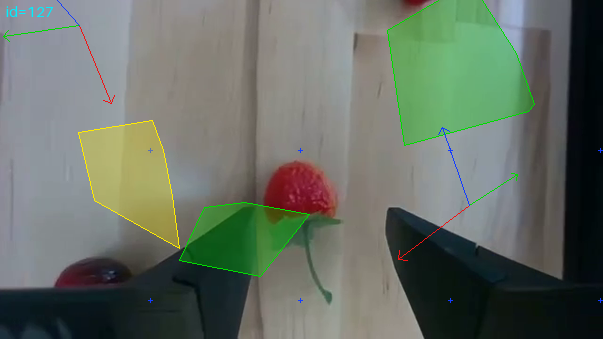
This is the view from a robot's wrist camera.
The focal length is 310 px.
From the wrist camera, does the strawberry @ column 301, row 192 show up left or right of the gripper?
Left

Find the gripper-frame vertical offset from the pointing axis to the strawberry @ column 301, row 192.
0.9 cm up

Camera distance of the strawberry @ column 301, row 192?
10.9 cm

